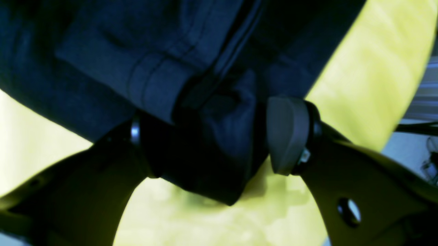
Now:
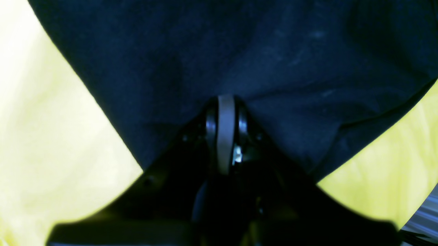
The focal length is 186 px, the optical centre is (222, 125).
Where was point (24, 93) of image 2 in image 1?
[21, 148]
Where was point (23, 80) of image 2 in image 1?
[14, 138]
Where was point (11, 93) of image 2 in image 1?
[11, 152]
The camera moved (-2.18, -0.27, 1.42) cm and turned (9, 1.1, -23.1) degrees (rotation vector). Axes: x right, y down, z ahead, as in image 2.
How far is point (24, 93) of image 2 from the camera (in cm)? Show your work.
Same point in image 1: (21, 148)
Lens distortion: too large to triangulate
Depth by eye: about 10.7 cm
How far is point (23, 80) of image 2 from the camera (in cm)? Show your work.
Same point in image 1: (14, 138)
Lens distortion: too large to triangulate
Depth by eye: about 10.6 cm
